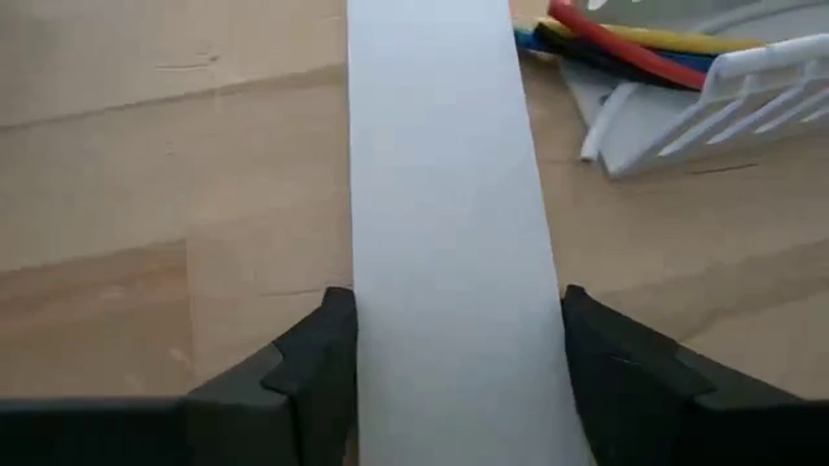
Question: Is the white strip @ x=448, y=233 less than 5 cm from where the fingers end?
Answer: yes

